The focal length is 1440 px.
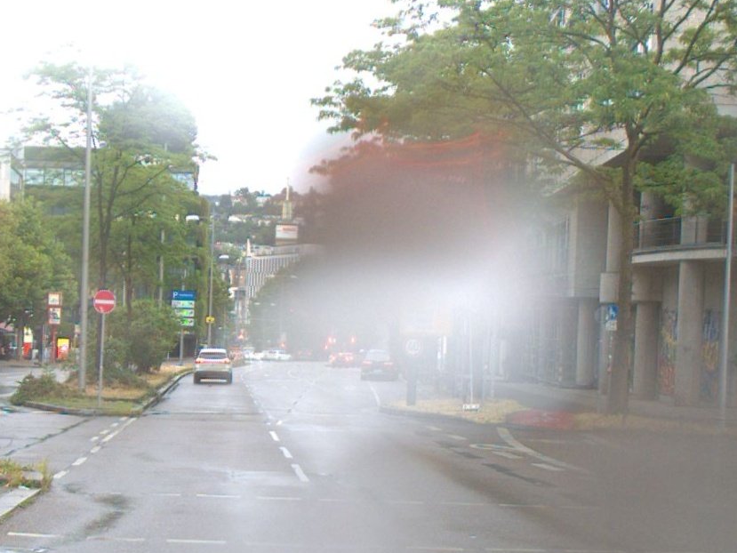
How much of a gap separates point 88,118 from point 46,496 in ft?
104

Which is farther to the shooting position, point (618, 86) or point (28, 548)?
point (618, 86)

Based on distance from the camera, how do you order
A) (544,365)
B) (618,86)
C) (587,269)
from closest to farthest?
(618,86), (587,269), (544,365)

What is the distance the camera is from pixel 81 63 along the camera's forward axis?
1860 inches

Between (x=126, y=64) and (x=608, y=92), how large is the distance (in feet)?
67.9

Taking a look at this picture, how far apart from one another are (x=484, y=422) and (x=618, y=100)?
9624 millimetres

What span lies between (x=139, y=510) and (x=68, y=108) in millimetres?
32990

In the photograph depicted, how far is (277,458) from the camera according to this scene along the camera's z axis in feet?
75.3

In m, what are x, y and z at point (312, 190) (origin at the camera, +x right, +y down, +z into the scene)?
(-1.66, -2.38, 42.12)

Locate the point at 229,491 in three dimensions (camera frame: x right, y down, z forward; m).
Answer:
(-1.64, 2.43, 16.87)

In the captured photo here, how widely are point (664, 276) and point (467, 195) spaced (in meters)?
14.7

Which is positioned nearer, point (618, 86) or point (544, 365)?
point (618, 86)

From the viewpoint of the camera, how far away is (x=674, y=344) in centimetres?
5158

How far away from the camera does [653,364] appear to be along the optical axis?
54.0 meters

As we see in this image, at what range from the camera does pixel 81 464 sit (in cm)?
2055

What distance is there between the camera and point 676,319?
51.6 m

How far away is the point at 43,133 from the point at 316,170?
9406 millimetres

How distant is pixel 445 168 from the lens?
44.7m

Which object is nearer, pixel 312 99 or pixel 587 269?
pixel 312 99

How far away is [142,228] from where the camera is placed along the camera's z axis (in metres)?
56.4

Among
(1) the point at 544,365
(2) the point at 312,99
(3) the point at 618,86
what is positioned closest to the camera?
(3) the point at 618,86

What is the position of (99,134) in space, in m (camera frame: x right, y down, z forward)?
(-8.76, -4.40, 46.38)

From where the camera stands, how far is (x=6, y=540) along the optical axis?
11684 mm
